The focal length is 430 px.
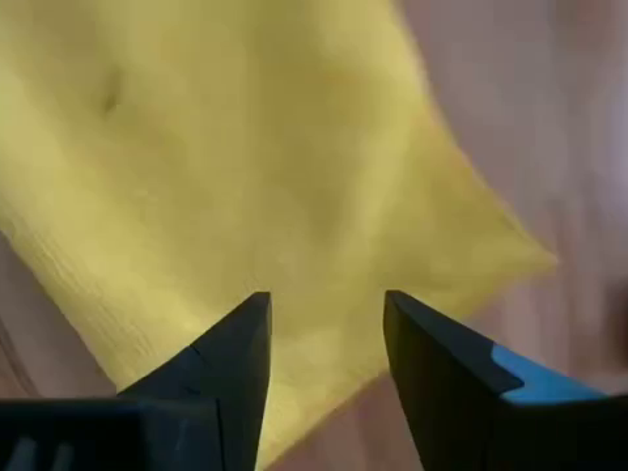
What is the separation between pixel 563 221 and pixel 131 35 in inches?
7.05

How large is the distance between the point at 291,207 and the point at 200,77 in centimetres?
5.4

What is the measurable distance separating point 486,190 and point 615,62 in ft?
0.25

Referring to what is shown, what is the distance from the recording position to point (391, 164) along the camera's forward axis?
16.1cm

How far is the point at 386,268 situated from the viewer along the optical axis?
0.543ft

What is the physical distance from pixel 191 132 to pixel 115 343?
0.08 meters

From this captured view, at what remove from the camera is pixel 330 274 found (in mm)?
161

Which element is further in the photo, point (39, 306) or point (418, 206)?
point (418, 206)

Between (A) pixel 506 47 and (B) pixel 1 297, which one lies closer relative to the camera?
(B) pixel 1 297

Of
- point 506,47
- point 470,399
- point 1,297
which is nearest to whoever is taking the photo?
point 470,399

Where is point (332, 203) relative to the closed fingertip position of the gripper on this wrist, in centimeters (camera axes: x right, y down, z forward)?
(0.2, -3.1, 4.8)

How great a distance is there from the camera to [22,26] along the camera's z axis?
128 millimetres

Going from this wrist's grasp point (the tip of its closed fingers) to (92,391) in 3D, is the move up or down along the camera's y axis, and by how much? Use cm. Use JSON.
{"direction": "down", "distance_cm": 3.7}

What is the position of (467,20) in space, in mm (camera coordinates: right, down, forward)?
(57, -80, 161)

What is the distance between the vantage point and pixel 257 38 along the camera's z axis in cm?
14.5

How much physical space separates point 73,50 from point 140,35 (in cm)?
2.2

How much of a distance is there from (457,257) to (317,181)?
0.06 meters

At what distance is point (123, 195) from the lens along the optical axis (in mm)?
141

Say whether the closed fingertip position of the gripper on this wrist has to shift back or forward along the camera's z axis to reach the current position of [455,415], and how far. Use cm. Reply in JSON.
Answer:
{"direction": "back", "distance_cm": 3.9}

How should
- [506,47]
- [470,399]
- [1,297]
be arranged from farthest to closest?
[506,47]
[1,297]
[470,399]

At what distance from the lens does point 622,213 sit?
18.6 centimetres

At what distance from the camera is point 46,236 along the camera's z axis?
0.449ft

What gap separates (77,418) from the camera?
34 millimetres

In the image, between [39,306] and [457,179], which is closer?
[39,306]

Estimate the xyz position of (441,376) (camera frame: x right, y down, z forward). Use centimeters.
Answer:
(2.2, 2.5, 7.6)

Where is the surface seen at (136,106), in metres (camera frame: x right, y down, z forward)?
(-0.059, -0.043, 0.139)

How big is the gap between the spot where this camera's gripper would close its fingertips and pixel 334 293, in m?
0.05
